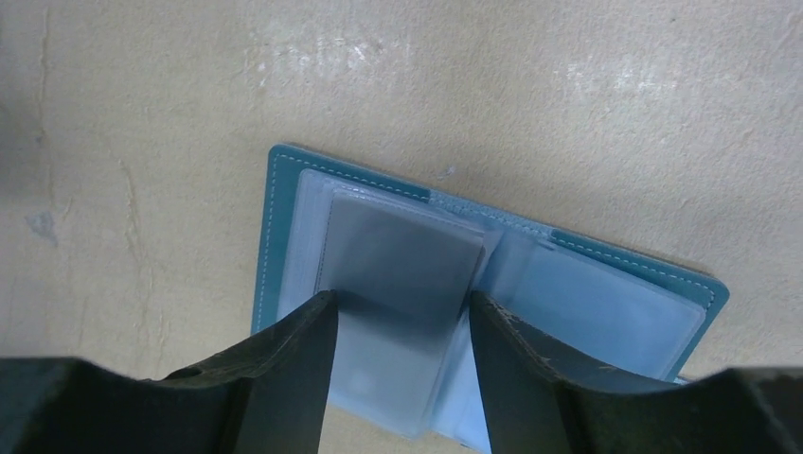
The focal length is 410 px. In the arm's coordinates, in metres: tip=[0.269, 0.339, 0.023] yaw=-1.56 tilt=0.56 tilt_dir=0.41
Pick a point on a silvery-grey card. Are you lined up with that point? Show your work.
Silvery-grey card: at (401, 261)
Where the gripper would land: (404, 305)
Error right in the picture ≈ -0.001 m
Error up in the picture ≈ 0.017 m
Picture right, in the arm's axes = (cos(yaw), sin(yaw)) = (cos(-1.56), sin(-1.56)) = (0.011, -1.000)
Picture up, in the arm's axes = (-sin(yaw), cos(yaw)) = (1.000, 0.011)
Move = error right · picture right + error up · picture up = -0.001 · (0.011, -1.000) + 0.017 · (1.000, 0.011) = (0.017, 0.001) m
New position = tip + move = (0.269, 0.339) + (0.017, 0.001) = (0.286, 0.340) m
Distance to move = √(0.017² + 0.001²) = 0.017 m
Lined up (within 0.02 m)? 0.017 < 0.02, so yes
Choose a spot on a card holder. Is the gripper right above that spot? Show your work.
Card holder: at (276, 202)
Where the gripper would land: (404, 305)
Error right in the picture ≈ -0.049 m
Error up in the picture ≈ 0.035 m
Picture right, in the arm's axes = (cos(yaw), sin(yaw)) = (cos(-1.56), sin(-1.56)) = (0.011, -1.000)
Picture up, in the arm's axes = (-sin(yaw), cos(yaw)) = (1.000, 0.011)
Move = error right · picture right + error up · picture up = -0.049 · (0.011, -1.000) + 0.035 · (1.000, 0.011) = (0.034, 0.049) m
New position = tip + move = (0.269, 0.339) + (0.034, 0.049) = (0.303, 0.388) m
Distance to move = √(0.034² + 0.049²) = 0.060 m
Lined up (within 0.02 m)? 0.060 ≥ 0.02, so no
